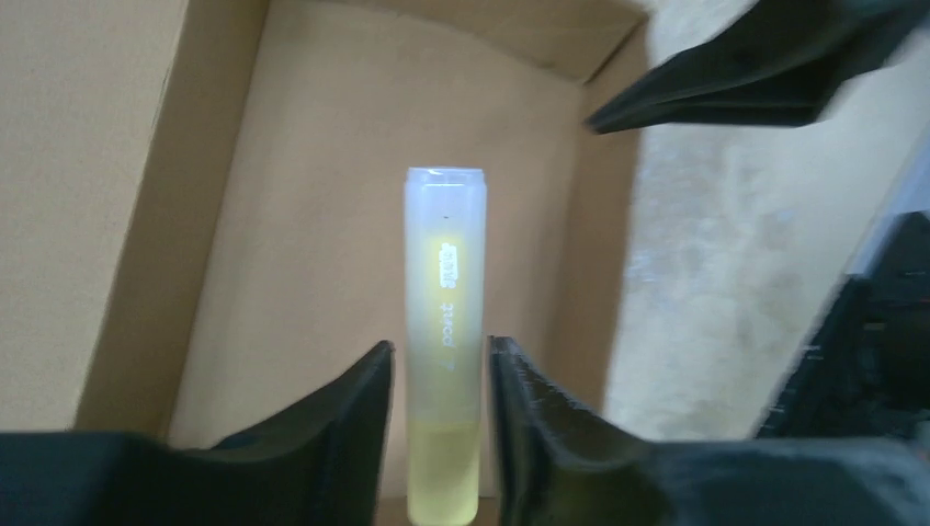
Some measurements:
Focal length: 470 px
distance from fingertips to the yellow highlighter located at (446, 191) - 5.5 centimetres
the brown cardboard box located at (392, 84) left-right offset - 3.4 centimetres left
